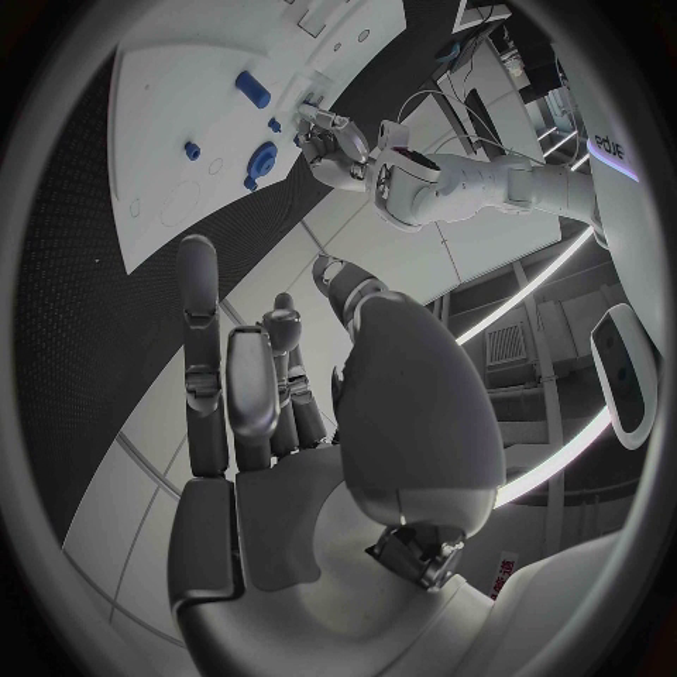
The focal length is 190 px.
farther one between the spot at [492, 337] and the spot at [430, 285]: The spot at [492, 337]
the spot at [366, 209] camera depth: 1.58 meters
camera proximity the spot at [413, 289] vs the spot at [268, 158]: The spot at [268, 158]
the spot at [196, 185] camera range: 0.18 meters
